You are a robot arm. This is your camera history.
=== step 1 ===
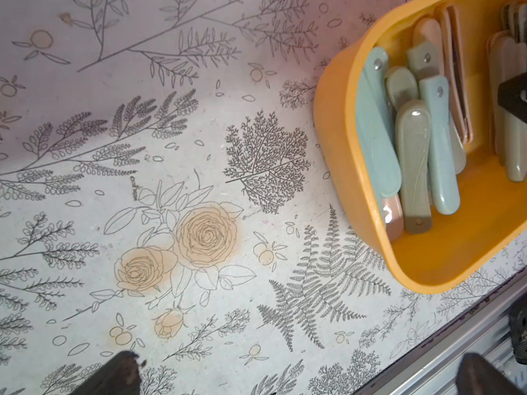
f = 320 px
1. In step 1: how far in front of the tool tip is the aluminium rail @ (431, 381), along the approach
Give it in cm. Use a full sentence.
Only counting the approach direction, the aluminium rail @ (431, 381) is forward of the fingertip plane by 14.0 centimeters.
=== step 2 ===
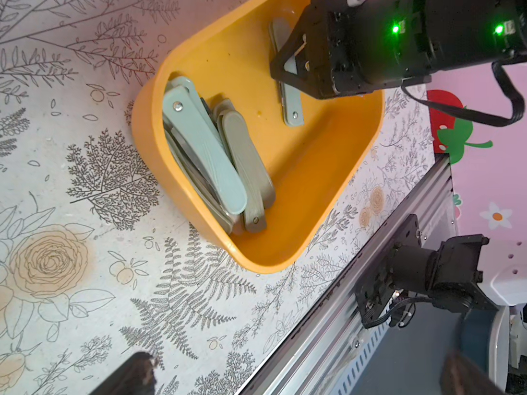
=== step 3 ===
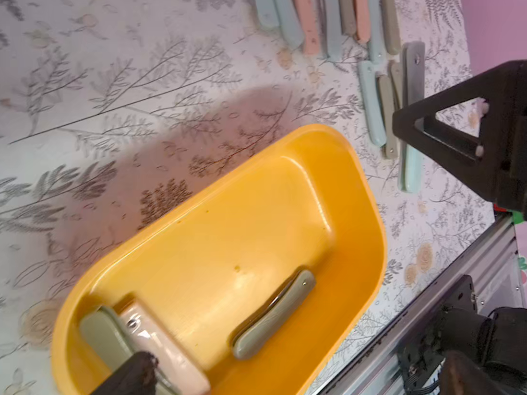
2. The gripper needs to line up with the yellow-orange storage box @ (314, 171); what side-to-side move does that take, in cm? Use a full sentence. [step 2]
Seen from the wrist camera, the yellow-orange storage box @ (314, 171) is offset from the fingertips by 0.9 centimeters right.
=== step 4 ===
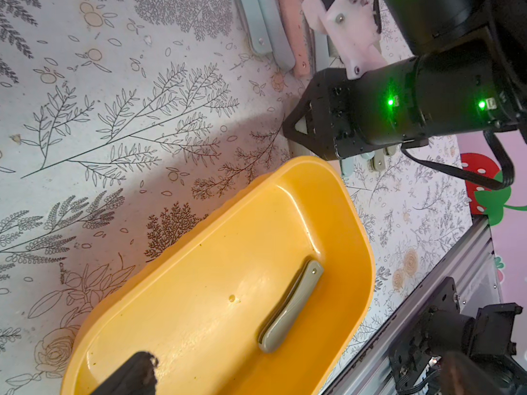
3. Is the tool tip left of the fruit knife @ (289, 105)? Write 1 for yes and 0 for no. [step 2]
0
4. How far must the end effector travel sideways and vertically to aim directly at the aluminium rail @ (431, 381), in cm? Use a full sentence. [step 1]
In the wrist camera view, aligning the jaws with the aluminium rail @ (431, 381) takes a move of 12.6 centimeters right and 22.5 centimeters down.
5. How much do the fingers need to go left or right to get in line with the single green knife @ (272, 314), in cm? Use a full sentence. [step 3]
Relative to the jaws, the side-to-side position of the single green knife @ (272, 314) is 3.1 centimeters left.
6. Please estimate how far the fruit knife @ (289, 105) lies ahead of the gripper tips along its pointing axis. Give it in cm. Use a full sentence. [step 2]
The forward distance from the fingertips along the tool axis to the fruit knife @ (289, 105) is 26.1 centimeters.
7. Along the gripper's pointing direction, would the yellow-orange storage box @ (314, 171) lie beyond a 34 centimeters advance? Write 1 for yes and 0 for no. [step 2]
0
